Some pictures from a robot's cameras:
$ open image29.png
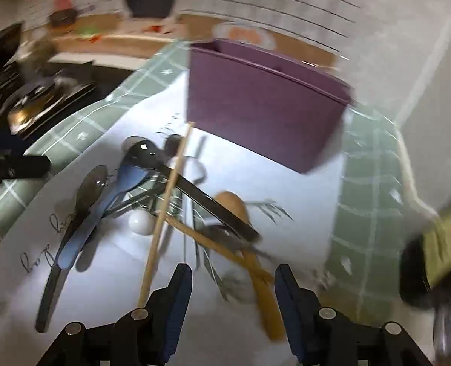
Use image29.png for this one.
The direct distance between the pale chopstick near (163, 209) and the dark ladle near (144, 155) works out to 66 millimetres.
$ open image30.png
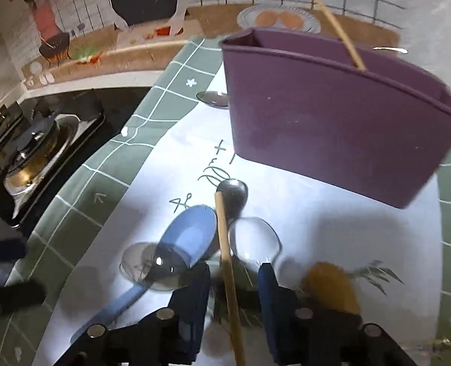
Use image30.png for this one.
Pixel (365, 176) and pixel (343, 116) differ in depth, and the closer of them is pixel (343, 116).
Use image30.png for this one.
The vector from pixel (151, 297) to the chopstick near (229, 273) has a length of 60 millimetres.
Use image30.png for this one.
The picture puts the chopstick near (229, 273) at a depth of 136 millimetres.
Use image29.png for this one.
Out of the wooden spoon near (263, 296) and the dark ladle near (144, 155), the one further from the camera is the dark ladle.
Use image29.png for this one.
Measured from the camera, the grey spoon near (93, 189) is 194 millimetres away.
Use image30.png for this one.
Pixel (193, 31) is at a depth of 316 millimetres.
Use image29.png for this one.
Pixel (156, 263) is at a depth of 172 millimetres.
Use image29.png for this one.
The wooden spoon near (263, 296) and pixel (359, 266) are 108 millimetres apart.
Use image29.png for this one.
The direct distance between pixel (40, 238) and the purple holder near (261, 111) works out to 259 millimetres.
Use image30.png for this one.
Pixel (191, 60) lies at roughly 297 millimetres from the camera.
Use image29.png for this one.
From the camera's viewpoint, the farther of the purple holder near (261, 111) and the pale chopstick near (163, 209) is the purple holder.
